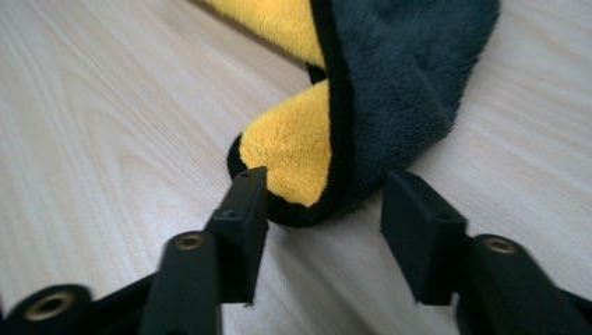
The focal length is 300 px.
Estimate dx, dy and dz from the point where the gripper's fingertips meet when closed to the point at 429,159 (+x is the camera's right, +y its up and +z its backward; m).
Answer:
(0.045, 0.010, -0.009)

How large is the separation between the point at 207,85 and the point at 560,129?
0.523ft

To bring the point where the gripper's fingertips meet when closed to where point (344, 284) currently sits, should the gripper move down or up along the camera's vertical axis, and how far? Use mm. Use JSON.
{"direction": "down", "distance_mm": 35}

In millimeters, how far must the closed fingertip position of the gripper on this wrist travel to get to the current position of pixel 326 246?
23

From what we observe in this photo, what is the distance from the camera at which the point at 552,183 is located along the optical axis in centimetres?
11.2

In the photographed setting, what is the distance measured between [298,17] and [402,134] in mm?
84

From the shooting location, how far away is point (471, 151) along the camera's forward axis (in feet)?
0.400

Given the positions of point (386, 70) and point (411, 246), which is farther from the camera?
point (386, 70)

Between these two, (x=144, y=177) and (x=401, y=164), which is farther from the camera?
(x=144, y=177)

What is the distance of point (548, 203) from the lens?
109 millimetres

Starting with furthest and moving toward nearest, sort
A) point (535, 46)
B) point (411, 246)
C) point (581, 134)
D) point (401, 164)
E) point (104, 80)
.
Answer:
point (104, 80)
point (535, 46)
point (581, 134)
point (401, 164)
point (411, 246)

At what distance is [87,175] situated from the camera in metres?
0.143

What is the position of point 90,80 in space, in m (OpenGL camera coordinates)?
(-0.118, 0.050, -0.173)

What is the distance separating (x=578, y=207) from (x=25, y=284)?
0.702ft

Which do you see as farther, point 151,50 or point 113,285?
point 151,50

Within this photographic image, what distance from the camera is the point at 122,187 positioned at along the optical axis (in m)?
0.138

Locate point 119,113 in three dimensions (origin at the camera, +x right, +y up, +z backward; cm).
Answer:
(-9.2, 2.8, -15.8)

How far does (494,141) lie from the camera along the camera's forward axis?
0.123m

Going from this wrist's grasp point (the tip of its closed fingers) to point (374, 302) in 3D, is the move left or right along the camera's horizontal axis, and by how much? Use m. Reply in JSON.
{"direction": "right", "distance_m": 0.018}

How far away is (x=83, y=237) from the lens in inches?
5.07

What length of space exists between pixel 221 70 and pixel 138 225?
3.46 inches

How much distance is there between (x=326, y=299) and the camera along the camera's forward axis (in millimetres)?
105

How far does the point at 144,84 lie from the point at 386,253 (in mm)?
150

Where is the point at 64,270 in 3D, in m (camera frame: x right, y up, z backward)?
(-0.095, -0.042, -0.123)

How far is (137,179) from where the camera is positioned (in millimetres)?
138

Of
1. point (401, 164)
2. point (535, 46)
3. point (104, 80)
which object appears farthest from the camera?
point (104, 80)
